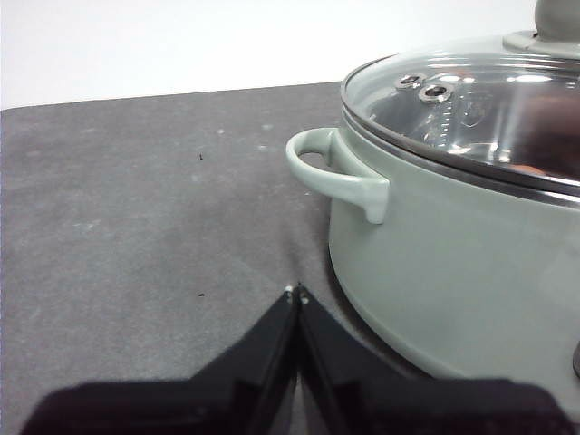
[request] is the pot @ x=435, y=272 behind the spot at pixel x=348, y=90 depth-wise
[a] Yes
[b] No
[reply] [b] No
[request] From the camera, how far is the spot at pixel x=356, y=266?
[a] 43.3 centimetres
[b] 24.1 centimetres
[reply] [b] 24.1 centimetres
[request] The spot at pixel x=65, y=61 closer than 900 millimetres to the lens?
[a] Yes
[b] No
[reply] [a] Yes
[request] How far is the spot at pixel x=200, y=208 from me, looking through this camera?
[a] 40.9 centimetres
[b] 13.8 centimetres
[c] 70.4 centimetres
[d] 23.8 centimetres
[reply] [a] 40.9 centimetres
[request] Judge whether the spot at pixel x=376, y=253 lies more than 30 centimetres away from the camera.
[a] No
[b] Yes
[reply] [a] No
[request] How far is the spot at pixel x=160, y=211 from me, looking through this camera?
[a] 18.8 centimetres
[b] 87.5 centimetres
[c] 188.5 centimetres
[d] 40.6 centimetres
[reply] [d] 40.6 centimetres
